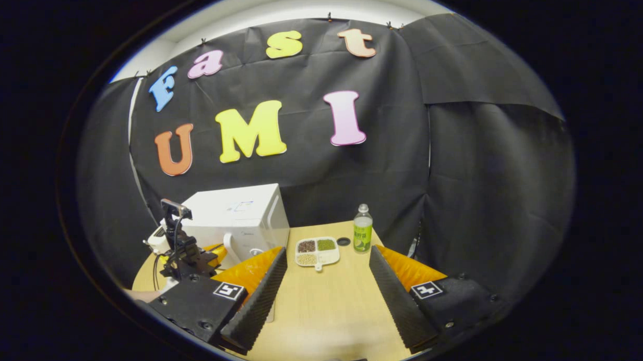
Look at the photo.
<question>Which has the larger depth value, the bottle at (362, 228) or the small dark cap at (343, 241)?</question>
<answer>the small dark cap</answer>
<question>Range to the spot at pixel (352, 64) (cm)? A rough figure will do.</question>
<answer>approximately 66 cm</answer>
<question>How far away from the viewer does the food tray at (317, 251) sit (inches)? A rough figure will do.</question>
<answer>approximately 22 in</answer>
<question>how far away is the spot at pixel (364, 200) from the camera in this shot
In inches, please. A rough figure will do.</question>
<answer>approximately 34 in</answer>
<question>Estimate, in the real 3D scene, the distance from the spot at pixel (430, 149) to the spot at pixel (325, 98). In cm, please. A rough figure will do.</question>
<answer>approximately 64 cm</answer>
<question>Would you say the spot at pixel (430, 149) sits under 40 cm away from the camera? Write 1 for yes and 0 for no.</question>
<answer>0</answer>
